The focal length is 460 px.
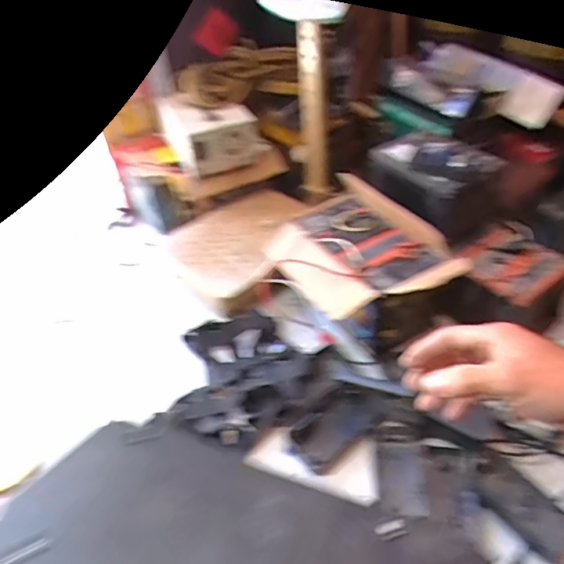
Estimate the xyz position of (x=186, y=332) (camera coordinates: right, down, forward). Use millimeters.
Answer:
(-227, 120, 1100)

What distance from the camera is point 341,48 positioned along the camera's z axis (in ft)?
4.24

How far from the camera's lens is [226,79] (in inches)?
52.35

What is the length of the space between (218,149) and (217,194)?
138mm

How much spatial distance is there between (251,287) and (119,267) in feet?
1.37

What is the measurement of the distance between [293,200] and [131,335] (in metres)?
0.56

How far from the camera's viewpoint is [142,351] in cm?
110.7

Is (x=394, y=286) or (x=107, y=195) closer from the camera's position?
(x=394, y=286)

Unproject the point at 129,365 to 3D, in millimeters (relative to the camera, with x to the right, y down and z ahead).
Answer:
(-360, 197, 1098)

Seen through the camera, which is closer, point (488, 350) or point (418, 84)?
point (488, 350)

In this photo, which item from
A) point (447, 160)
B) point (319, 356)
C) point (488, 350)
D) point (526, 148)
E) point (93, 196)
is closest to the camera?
point (488, 350)

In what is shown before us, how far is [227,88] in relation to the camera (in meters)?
1.33

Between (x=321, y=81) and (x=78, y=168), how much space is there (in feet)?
2.42

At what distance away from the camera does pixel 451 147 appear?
35.57 inches

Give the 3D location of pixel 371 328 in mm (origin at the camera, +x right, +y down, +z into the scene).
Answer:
(186, 97, 964)

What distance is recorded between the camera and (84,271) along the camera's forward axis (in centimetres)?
130.2

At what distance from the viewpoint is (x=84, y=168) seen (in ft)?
4.41

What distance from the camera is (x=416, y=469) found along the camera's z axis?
0.82 metres

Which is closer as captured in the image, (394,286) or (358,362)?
(394,286)

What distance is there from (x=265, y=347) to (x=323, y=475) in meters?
0.31

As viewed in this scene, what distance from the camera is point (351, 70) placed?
1.32 metres

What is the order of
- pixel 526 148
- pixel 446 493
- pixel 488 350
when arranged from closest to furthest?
pixel 488 350 → pixel 446 493 → pixel 526 148

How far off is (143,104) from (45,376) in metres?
0.78
